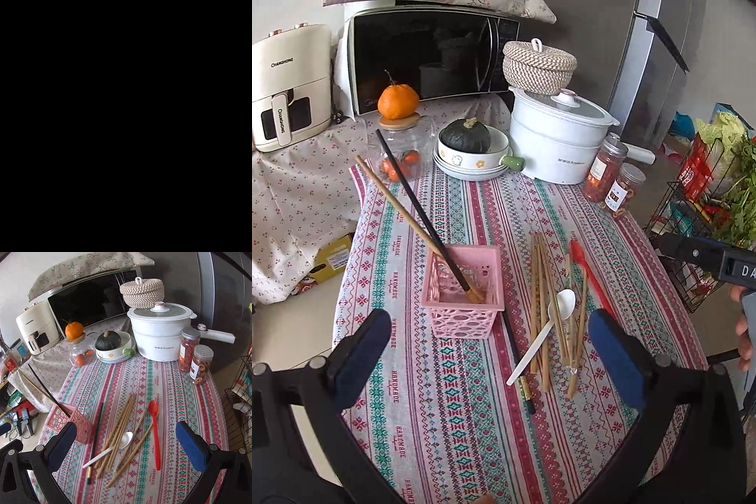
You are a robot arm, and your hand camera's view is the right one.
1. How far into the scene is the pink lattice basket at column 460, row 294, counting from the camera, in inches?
About 11.6 in.
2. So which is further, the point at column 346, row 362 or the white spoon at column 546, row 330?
The white spoon at column 546, row 330 is further.
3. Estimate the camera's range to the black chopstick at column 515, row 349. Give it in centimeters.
It's roughly 28.4 cm from the lens.
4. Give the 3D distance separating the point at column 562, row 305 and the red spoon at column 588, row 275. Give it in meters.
Around 0.079 m, point to point.
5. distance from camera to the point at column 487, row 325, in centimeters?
The camera is 25.0 cm from the point at column 487, row 325.
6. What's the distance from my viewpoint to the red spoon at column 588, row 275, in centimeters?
Close to 37.7 cm.
